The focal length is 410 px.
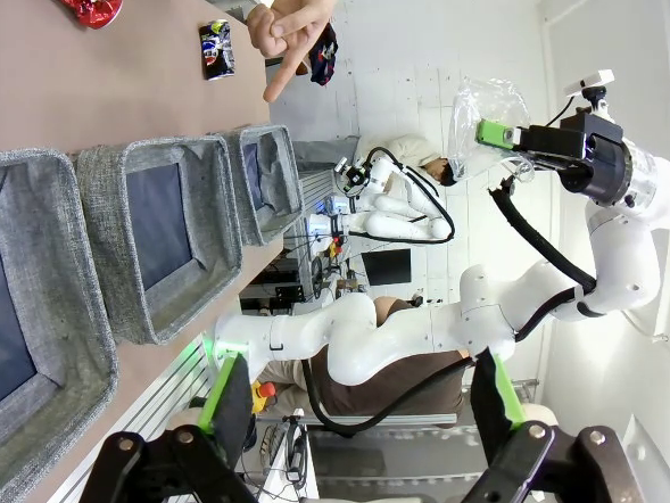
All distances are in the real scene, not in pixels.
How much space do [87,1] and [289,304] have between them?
1.985 meters

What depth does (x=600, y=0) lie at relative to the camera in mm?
1999

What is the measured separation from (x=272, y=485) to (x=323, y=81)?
2509 mm

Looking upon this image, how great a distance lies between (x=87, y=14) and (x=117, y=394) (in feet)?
1.452

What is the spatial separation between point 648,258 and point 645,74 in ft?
7.114

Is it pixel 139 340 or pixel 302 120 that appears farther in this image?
pixel 302 120

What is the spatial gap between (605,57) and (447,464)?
10.992 ft

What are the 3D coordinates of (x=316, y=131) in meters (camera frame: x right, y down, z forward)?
(-0.166, -1.093, 3.656)

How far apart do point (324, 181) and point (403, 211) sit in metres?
0.564

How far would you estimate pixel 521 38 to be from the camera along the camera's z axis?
3085 mm

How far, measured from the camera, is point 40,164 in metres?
0.268

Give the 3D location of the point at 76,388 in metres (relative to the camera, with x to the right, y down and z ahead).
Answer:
(-0.245, 0.129, 0.322)

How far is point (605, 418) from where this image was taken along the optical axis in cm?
239.2

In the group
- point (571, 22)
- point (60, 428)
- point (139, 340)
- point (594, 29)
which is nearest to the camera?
point (60, 428)

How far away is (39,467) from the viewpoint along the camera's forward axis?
0.219 metres

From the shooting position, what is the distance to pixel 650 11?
1519 millimetres

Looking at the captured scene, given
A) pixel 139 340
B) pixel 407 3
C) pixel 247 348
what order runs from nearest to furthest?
pixel 139 340 → pixel 247 348 → pixel 407 3

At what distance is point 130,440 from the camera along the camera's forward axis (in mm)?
95

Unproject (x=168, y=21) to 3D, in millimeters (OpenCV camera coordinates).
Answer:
(-268, -371, 556)

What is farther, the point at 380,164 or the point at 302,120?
the point at 302,120

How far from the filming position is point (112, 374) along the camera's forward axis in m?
0.323

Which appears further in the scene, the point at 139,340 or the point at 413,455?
the point at 413,455

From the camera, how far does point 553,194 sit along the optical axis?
3.390m
